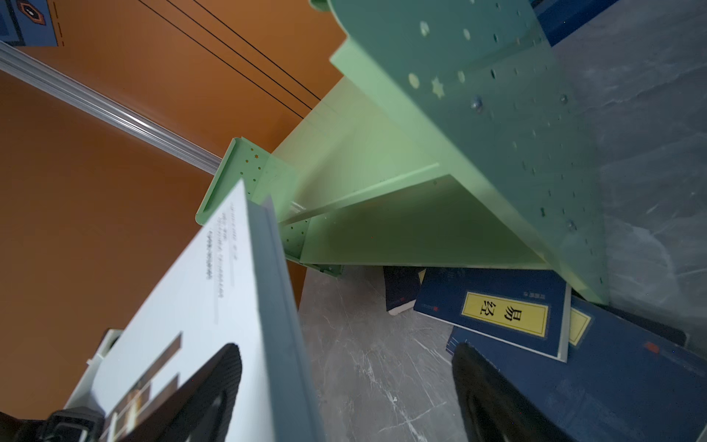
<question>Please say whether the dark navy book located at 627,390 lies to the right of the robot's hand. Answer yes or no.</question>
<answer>Yes</answer>
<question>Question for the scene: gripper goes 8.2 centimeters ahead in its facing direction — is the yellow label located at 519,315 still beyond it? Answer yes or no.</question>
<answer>Yes</answer>
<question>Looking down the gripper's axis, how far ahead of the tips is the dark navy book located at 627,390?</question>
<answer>About 5.9 centimeters along the axis.</answer>
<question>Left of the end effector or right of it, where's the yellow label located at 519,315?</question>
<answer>That's right.</answer>
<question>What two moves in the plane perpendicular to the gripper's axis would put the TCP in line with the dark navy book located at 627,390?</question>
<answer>It's 23.6 centimeters right and 12.8 centimeters down in the gripper's frame.</answer>
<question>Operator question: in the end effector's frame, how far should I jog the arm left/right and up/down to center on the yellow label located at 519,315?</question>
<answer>The sideways and vertical offset from the gripper's axis to the yellow label located at 519,315 is 19.5 centimeters right and 12.9 centimeters down.</answer>
